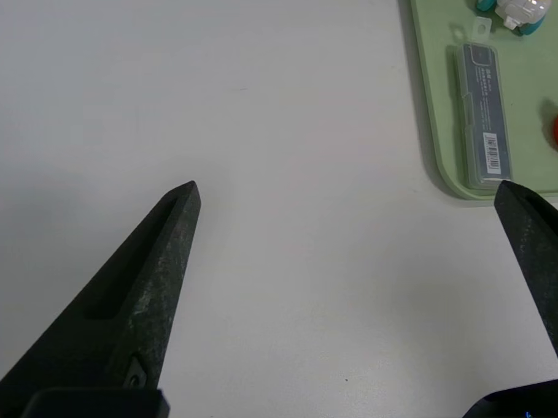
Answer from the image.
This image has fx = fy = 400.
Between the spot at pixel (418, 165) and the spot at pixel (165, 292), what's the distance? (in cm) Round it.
26 cm or so.
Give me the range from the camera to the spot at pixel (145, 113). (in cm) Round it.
Estimated at 28 cm.
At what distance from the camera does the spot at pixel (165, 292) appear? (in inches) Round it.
Approximately 4 in.
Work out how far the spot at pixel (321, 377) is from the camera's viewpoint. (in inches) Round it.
Maybe 10 in.
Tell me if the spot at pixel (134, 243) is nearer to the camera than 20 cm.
Yes.
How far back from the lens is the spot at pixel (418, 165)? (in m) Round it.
About 0.30 m from the camera.
